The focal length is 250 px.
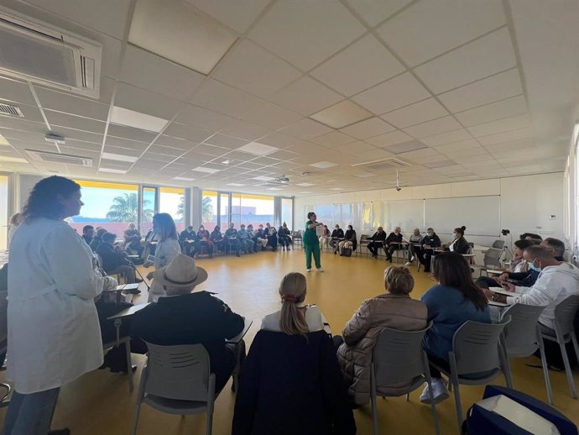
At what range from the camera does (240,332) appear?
1715mm

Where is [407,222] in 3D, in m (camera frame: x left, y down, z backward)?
(-4.88, 0.19, -10.24)

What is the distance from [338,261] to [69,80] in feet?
26.8

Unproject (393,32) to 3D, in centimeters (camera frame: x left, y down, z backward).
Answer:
(-79, -140, -188)

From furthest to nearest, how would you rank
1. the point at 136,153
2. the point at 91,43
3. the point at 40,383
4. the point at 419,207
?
the point at 419,207 > the point at 136,153 > the point at 91,43 > the point at 40,383

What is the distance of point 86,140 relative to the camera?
4527 mm

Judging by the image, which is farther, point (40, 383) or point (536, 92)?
point (536, 92)

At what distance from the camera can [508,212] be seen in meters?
7.69

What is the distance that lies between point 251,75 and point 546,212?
902 centimetres

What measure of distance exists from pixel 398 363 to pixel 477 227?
8852mm

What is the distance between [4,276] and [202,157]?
4.11 m

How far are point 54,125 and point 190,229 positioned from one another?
6035mm

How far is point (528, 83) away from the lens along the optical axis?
2525 millimetres

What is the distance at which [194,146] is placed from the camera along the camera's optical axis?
488 cm

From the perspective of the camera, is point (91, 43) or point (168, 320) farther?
point (91, 43)

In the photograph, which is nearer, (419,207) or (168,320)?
(168,320)

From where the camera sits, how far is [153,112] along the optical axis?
334 centimetres

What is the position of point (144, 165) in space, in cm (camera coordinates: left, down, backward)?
(385, -140, -658)

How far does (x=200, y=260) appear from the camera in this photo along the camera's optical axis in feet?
28.6

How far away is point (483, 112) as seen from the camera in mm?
3223

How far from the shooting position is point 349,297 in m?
4.61

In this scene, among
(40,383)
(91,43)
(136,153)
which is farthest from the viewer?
(136,153)

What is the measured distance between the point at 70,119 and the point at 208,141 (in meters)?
1.94
